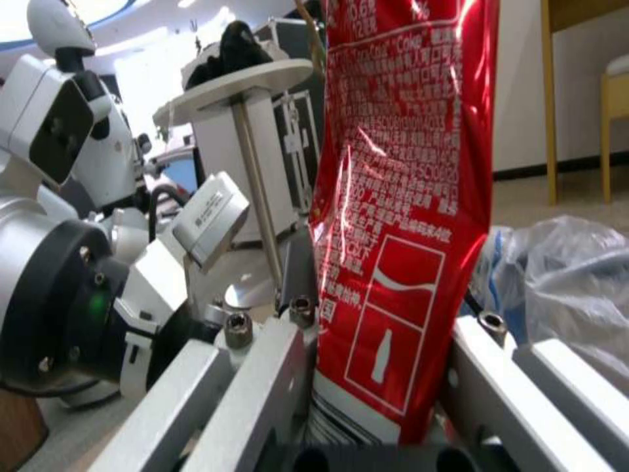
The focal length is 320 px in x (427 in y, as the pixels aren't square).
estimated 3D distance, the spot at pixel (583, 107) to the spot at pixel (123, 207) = 2.19 m
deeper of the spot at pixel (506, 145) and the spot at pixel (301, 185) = the spot at pixel (301, 185)
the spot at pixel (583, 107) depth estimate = 1.60 m
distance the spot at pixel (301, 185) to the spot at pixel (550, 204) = 1.64 m
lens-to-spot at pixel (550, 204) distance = 1.42 m
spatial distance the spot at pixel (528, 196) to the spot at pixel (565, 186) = 0.16 m
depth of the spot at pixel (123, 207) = 1.28 m
